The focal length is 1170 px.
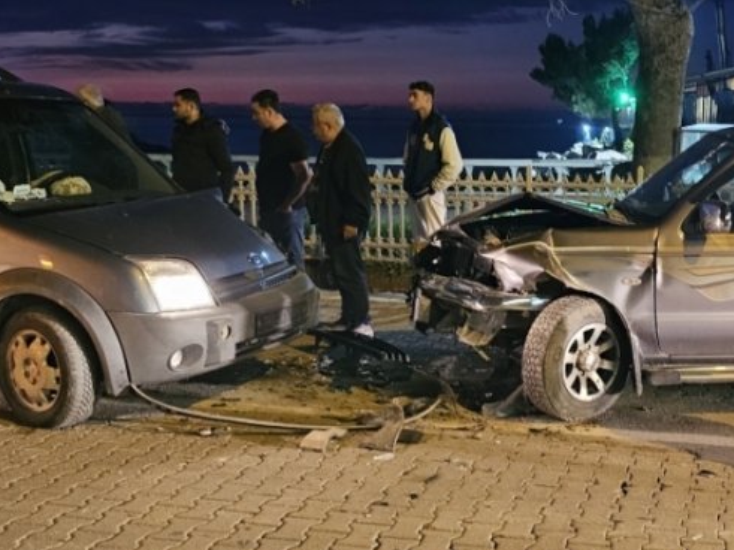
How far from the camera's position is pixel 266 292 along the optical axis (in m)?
7.21

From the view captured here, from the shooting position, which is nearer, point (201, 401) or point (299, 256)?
point (201, 401)

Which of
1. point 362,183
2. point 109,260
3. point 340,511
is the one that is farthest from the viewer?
point 362,183

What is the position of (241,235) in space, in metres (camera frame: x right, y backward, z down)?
(-0.80, -7.50, -0.25)

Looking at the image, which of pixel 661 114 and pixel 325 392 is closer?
pixel 325 392

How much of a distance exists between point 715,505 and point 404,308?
559 centimetres

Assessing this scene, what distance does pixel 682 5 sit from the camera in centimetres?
1156

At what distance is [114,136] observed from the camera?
8160mm

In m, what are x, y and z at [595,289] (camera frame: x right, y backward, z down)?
(1.33, -6.79, 0.08)

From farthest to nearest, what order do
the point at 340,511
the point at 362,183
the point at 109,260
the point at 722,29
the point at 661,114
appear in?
the point at 722,29 > the point at 661,114 > the point at 362,183 > the point at 109,260 > the point at 340,511

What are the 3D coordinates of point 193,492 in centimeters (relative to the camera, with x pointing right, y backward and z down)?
(-82, -556, 103)

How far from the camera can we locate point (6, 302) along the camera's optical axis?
6817mm

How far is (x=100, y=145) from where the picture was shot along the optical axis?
803 centimetres

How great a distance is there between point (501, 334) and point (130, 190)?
2637mm

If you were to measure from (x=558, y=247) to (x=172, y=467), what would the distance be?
2.56 m

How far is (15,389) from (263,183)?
3378mm

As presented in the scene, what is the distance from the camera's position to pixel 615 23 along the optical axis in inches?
1529

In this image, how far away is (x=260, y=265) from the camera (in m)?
7.36

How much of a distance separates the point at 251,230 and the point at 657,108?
5875 mm

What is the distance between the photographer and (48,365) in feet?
22.0

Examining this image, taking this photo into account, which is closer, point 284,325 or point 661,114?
point 284,325

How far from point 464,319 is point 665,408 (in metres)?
1.39

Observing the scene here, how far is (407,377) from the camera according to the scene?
781cm
